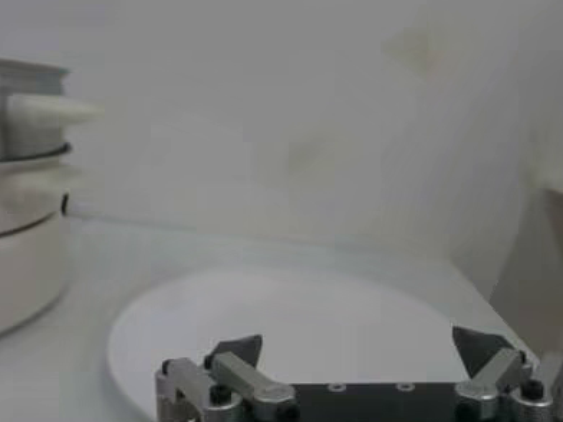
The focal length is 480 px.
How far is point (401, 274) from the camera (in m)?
0.67
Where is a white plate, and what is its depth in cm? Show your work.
Position in the image: (349, 332)
Edges: (108, 354), (436, 312)
Size in pixels = √((436 − 108)² + (354 − 312)²) = 331 px
Real size ≈ 30.2 cm
Distance = focal length × real size ÷ size in pixels = 480 × 30.2 ÷ 331 = 43.8 cm
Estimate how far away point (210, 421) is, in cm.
14.3
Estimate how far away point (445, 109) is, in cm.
72.2
